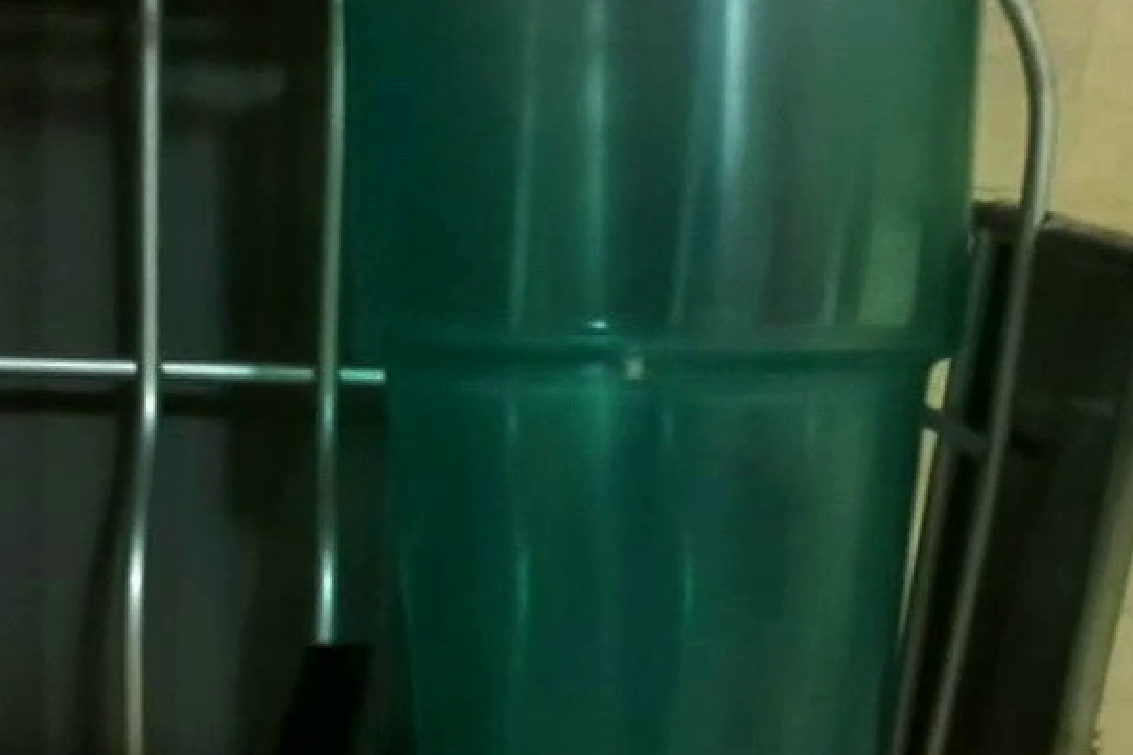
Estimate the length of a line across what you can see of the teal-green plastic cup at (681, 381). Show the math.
Physical size ≈ 7.1 cm
Edge pixels: (387, 374), (924, 387)
Apparent size = √((924 - 387)² + (387 - 374)²) = 537 px
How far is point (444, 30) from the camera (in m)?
0.19
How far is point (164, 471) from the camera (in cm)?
29.1
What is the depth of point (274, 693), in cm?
30.7
